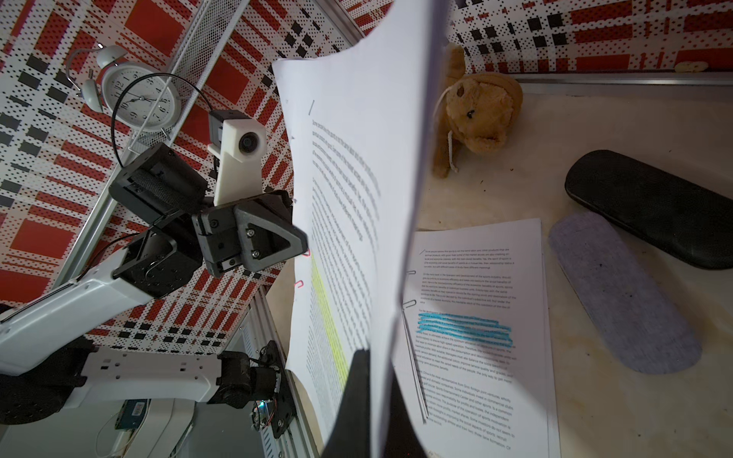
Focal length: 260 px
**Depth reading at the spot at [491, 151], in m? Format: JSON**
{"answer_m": 0.410}

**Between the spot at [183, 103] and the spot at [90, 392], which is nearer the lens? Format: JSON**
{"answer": "spot at [90, 392]"}

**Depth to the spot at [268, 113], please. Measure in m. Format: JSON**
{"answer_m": 0.670}

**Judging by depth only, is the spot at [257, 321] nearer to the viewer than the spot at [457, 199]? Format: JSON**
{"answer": false}

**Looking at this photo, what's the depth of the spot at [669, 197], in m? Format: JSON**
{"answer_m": 0.259}

